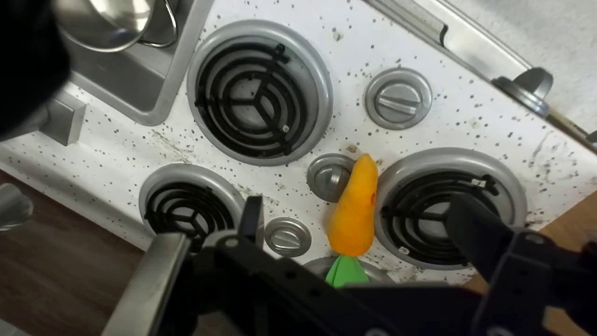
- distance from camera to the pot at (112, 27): 32.0 centimeters
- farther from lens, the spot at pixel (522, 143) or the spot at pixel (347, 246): the spot at pixel (347, 246)
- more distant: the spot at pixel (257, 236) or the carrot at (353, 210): the carrot at (353, 210)
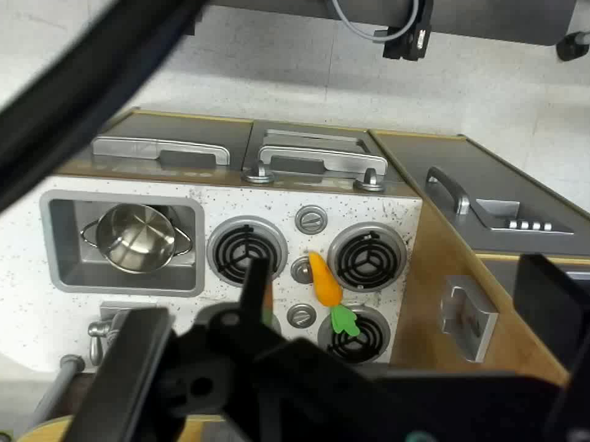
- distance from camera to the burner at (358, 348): 82.4 centimeters
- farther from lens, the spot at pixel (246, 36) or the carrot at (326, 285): the spot at pixel (246, 36)
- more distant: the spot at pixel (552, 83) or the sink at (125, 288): the spot at pixel (552, 83)
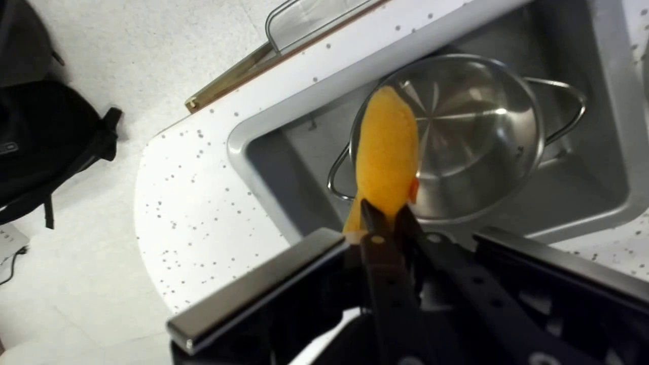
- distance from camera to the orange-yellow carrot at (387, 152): 14.9 centimeters
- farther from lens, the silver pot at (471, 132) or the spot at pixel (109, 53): the spot at pixel (109, 53)
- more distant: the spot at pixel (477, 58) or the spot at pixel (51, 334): the spot at pixel (51, 334)
